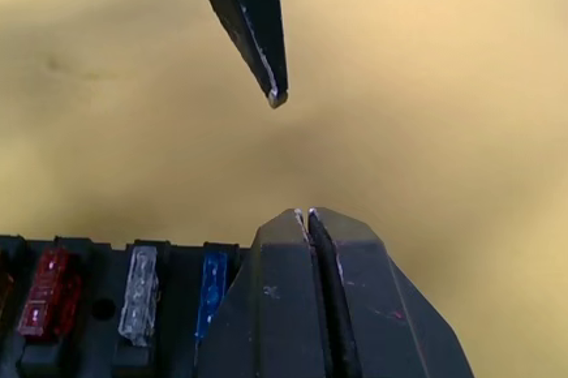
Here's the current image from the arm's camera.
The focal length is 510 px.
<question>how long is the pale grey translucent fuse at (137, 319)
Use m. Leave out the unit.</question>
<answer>0.020</answer>
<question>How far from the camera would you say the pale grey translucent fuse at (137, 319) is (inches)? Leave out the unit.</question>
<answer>3.7</answer>
